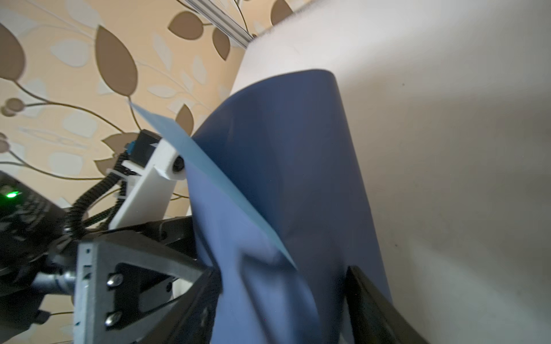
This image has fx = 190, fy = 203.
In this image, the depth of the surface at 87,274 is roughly 4.8in.
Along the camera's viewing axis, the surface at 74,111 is 18.8in out.
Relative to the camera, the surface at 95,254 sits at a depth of 4.6in.
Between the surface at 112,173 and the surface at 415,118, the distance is 11.1in.
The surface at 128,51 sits 20.2in from the camera.
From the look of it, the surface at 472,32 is 6.3in from the camera.
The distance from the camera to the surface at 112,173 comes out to 6.9in.
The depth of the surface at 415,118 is 6.9in.
